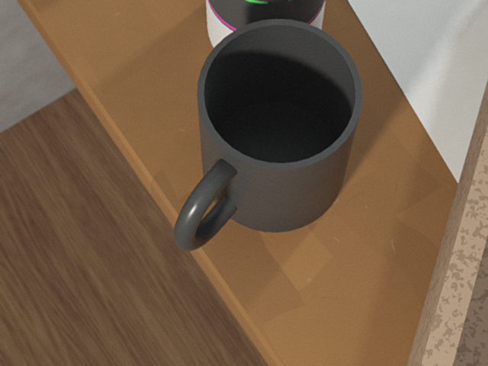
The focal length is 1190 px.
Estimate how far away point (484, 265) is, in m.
0.576
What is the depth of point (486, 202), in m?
0.511
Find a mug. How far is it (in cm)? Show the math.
Pixel: (274, 119)
Endpoints: (200, 129), (349, 153)
Span in the image = √((349 - 200)² + (153 - 129)²) = 151 px
Real span ≈ 6.9 cm
Distance from the camera = focal length × real span / span in the image = 1190 × 6.9 / 151 = 54.4 cm
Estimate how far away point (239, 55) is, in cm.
54.4
